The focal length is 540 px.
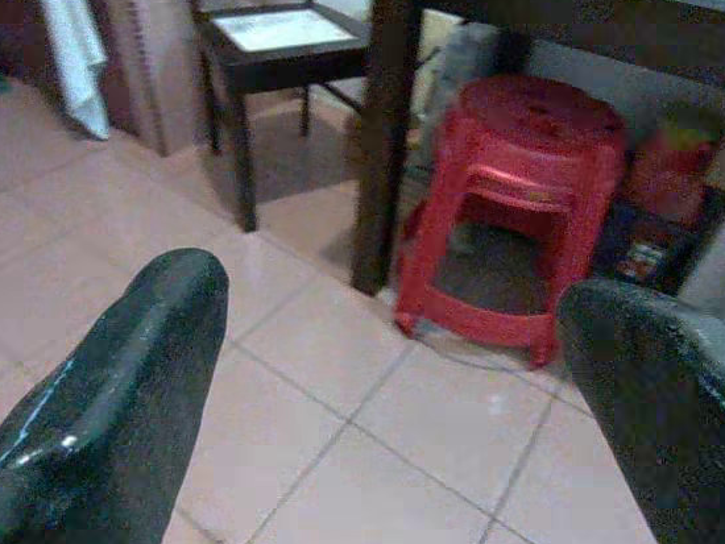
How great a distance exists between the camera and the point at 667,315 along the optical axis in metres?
0.077

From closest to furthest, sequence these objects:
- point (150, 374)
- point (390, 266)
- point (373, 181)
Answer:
point (150, 374)
point (373, 181)
point (390, 266)

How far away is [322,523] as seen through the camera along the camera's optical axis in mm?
808

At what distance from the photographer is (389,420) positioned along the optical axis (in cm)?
93.2

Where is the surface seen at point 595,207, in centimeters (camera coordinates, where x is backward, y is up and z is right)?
(-81.3, 9.9, 35.6)

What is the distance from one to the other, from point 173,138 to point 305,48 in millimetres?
558

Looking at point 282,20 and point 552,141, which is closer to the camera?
point 552,141

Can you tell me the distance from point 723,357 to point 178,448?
0.075 metres

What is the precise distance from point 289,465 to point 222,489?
10.7 cm

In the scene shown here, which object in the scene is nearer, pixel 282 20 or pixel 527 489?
pixel 527 489

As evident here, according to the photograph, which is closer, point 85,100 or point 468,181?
point 468,181

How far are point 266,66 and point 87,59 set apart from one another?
1.998 ft

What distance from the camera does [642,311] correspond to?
0.263 ft

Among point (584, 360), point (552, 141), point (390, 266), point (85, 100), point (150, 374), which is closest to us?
point (150, 374)

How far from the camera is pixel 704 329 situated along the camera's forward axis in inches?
2.88

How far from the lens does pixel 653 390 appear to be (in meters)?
0.076

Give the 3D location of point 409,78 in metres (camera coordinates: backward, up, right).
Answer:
(-0.837, 0.307, 0.074)

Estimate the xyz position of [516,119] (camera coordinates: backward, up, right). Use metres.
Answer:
(-0.833, 0.241, 0.242)

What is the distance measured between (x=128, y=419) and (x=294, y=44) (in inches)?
45.21

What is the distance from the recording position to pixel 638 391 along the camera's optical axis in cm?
7.9

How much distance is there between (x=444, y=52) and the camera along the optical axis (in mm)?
1209

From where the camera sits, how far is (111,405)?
61 mm

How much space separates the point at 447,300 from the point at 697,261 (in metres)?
0.581
